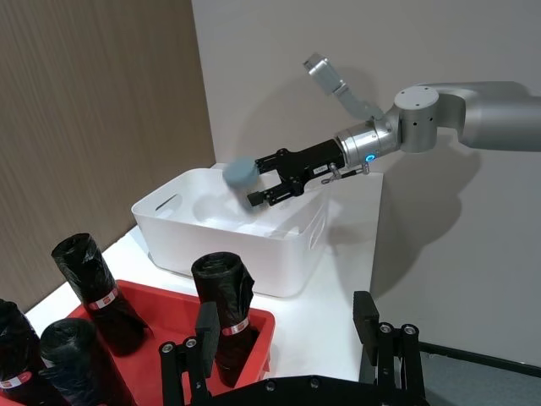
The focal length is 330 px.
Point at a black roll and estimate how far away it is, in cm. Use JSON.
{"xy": [78, 257], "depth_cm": 35.2}
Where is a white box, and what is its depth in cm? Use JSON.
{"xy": [192, 200], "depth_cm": 68.3}
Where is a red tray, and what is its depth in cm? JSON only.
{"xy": [170, 312], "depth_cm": 43.3}
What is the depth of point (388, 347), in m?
0.149
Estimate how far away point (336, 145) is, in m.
0.485
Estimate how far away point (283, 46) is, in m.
0.816
